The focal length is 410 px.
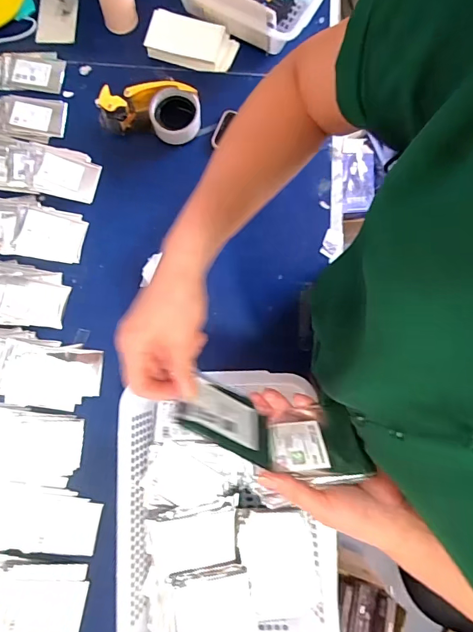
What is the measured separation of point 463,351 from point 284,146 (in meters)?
0.23

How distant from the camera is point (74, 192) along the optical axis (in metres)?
0.68

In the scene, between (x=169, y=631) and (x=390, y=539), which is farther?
(x=169, y=631)

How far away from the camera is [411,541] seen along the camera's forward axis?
385 millimetres

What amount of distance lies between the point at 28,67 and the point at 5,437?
26.02 inches

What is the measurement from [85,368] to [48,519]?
22.0cm

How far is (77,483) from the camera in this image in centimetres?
65.9

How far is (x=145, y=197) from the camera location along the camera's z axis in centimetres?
70.3

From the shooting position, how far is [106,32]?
74.8cm

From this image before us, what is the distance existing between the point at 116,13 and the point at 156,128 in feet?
0.90

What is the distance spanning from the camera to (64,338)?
669mm

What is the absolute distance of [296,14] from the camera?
0.77 meters

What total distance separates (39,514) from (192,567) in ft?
0.78

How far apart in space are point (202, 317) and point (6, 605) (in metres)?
0.55

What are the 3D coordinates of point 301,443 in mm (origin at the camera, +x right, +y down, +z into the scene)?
(58, 114, 414)

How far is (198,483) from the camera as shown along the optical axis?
0.62 meters

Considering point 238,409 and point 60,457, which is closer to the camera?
point 238,409

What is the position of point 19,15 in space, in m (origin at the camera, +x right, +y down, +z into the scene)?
(-0.429, -0.594, 0.710)

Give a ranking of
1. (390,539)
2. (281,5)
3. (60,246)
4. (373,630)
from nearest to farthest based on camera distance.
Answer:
(390,539)
(60,246)
(281,5)
(373,630)

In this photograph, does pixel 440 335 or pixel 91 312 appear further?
pixel 91 312

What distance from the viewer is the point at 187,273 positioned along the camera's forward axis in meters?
0.34

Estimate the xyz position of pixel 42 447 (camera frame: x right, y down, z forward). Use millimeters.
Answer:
(-301, 199, 646)

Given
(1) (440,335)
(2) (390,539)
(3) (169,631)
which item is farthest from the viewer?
(3) (169,631)
